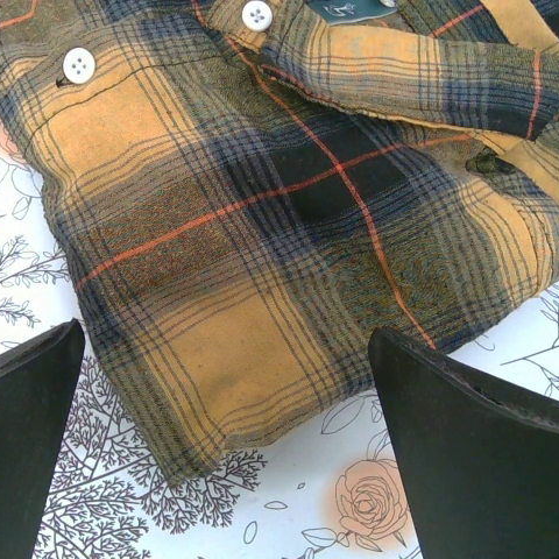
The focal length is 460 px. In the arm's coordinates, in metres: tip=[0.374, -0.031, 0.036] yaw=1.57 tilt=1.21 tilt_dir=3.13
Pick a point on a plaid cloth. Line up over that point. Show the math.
Plaid cloth: pixel (299, 197)
Spot straight below the gripper: (224, 341)
Gap right in the picture: about 0.025 m
Gap up in the picture: about 0.046 m
Picture right, in the arm's axes = (cos(yaw), sin(yaw)) = (cos(1.57), sin(1.57)) = (0.001, 1.000)
Picture up, in the arm's axes = (-sin(yaw), cos(yaw)) = (-1.000, 0.001)
Move = gap right * picture right + gap up * picture up = 0.025 * (0.001, 1.000) + 0.046 * (-1.000, 0.001) = (-0.046, 0.025) m
Goal = tip + move = (0.374, -0.031) + (-0.046, 0.025) = (0.328, -0.006) m
Distance to move = sqrt((-0.046)^2 + 0.025^2) = 0.052 m
Lined up before moving (within 0.02 m)? 0.052 >= 0.02, so no
